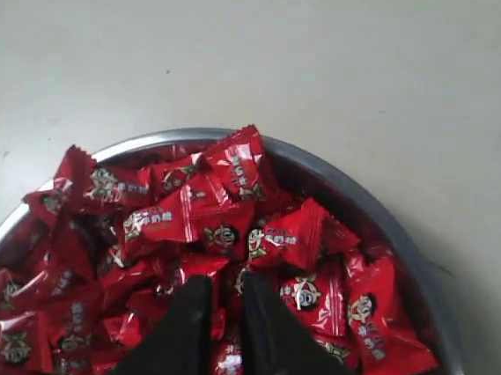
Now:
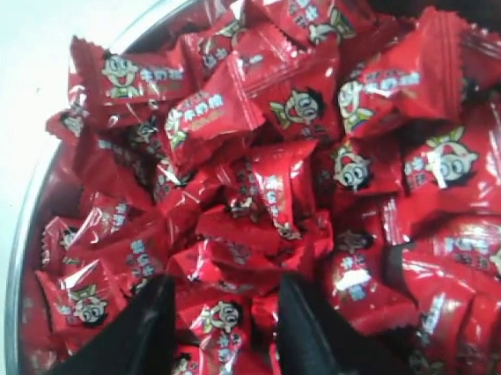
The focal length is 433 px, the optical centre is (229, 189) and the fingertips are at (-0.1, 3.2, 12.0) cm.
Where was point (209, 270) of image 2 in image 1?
[129, 336]
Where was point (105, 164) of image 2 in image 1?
[70, 240]
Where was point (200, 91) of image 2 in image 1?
[157, 206]
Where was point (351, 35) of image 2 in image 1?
[263, 199]
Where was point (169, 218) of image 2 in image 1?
[106, 291]
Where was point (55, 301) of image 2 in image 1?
out of view
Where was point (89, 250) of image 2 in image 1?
[31, 302]
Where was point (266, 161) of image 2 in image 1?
[190, 264]
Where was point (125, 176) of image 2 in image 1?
[82, 252]
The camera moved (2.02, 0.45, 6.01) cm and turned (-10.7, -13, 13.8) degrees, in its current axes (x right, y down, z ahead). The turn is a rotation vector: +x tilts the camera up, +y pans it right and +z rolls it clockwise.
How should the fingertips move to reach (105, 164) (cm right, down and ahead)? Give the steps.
Match in image 1: (70, 240)
Lens distortion: small
Without the rotation = (70, 240) rotated by (10.7, 13, -13.8) degrees = (181, 182)
Parallax in x = 181 - 105 = 76 px
Pixels from centre = 181 - 229 = -48 px
Depth = (focal length * move right - pixels from centre * move ahead) / parallax = (433 * 2.02 - (-48) * 6.01) / 76 = (874.66 - (-288.48)) / 76 = 1163.14 / 76 = 15.3 cm
Right of the camera = (x - centre x) * depth / focal length = (105 - 229) * 15.3 / 433 = -4.4 cm
Down from the camera = (y - centre y) * depth / focal length = (164 - 189) * 15.3 / 433 = -0.9 cm
Offset = (right, down, depth) - fingertips = (-4.4, -0.9, 15.3) - (-0.1, 3.2, 12.0) = (-4.3, -4.1, 3.3) cm
Between the fingers? no
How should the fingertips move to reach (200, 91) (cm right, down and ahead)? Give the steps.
Match in image 1: (157, 206)
Lens distortion: small
Without the rotation = (157, 206) rotated by (10.7, 13, -13.8) degrees = (251, 130)
Parallax in x = 251 - 200 = 51 px
Pixels from centre = 251 - 229 = 22 px
Depth = (focal length * move right - pixels from centre * move ahead) / parallax = (433 * 2.02 - 22 * 6.01) / 51 = (874.66 - 132.22) / 51 = 742.44 / 51 = 14.6 cm
Right of the camera = (x - centre x) * depth / focal length = (200 - 229) * 14.6 / 433 = -1.0 cm
Down from the camera = (y - centre y) * depth / focal length = (91 - 189) * 14.6 / 433 = -3.3 cm
Offset = (right, down, depth) - fingertips = (-1.0, -3.3, 14.6) - (-0.1, 3.2, 12.0) = (-0.9, -6.5, 2.6) cm
Between the fingers? no
